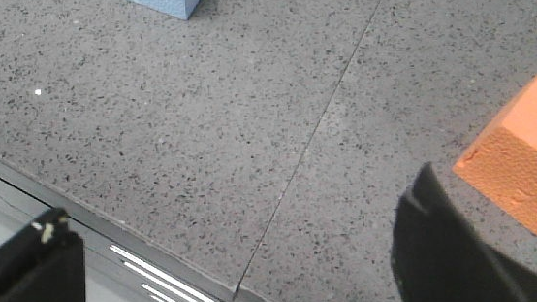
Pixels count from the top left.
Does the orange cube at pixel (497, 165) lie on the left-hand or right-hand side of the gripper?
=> Right!
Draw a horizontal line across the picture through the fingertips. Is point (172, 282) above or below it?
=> Point (172, 282) appears below the fingertips in the picture.
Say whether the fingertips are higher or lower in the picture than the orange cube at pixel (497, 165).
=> In the picture, the fingertips appear lower than the orange cube at pixel (497, 165).
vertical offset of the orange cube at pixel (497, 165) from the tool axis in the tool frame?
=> Move 0.05 meters down.
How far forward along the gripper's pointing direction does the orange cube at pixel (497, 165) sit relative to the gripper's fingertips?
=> 0.14 meters more.
